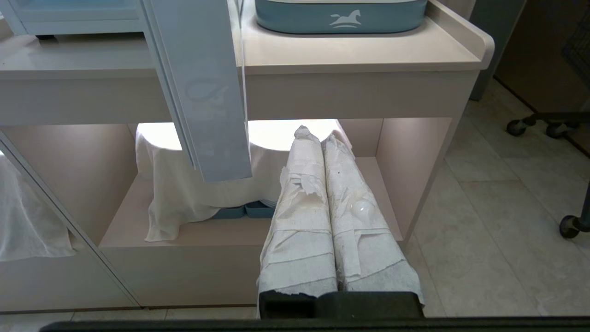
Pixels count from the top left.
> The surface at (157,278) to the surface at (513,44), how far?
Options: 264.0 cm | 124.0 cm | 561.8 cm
264.0 cm
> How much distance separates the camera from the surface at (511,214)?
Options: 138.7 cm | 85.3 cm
138.7 cm
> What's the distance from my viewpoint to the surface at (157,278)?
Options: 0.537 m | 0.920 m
0.920 m
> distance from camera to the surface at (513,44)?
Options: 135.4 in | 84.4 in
84.4 in
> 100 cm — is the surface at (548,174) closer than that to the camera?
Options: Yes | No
No
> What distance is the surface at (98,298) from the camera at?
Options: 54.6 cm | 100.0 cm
100.0 cm
